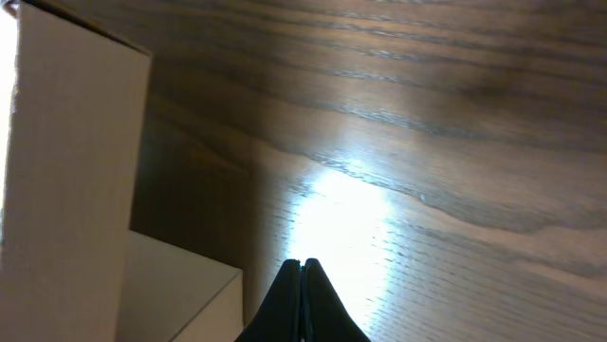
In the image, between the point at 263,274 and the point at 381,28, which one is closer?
the point at 381,28

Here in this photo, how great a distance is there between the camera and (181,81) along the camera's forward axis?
17.9cm

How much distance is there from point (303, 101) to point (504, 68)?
3.34 inches

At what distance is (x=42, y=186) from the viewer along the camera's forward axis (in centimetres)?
8.3

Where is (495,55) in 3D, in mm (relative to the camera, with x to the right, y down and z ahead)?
(74, -43, 116)

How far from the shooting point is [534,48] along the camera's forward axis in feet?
0.363

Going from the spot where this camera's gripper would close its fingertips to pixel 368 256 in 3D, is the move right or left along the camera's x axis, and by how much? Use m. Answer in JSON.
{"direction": "right", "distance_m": 0.036}

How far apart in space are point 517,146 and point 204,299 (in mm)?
168

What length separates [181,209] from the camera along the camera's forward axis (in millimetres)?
211

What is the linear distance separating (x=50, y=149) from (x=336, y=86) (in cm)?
11.0

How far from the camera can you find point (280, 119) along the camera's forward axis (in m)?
0.161

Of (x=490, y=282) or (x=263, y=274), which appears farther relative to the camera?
(x=263, y=274)

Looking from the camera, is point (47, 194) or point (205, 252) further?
point (205, 252)

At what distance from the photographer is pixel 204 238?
210 mm

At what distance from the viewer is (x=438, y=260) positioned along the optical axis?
148mm

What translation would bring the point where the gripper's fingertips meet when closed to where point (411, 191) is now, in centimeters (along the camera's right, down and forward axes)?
(5.2, -2.5, 4.9)

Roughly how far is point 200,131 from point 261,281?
0.337ft

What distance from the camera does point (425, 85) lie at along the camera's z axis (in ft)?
0.423

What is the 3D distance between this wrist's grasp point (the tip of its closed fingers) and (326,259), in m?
0.082

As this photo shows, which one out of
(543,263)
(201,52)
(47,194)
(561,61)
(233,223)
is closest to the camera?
(47,194)

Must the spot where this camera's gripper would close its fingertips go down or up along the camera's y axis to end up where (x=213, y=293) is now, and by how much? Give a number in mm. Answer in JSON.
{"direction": "down", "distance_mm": 36}

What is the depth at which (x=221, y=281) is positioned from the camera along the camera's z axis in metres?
0.188

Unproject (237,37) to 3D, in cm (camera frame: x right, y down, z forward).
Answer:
(-3.2, -6.8, 15.7)

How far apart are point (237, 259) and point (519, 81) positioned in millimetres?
178

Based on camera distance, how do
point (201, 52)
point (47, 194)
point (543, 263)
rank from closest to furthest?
point (47, 194), point (543, 263), point (201, 52)

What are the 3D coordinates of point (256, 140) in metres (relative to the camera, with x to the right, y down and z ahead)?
(-0.024, -0.016, 0.170)

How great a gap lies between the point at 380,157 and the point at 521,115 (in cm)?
5.7
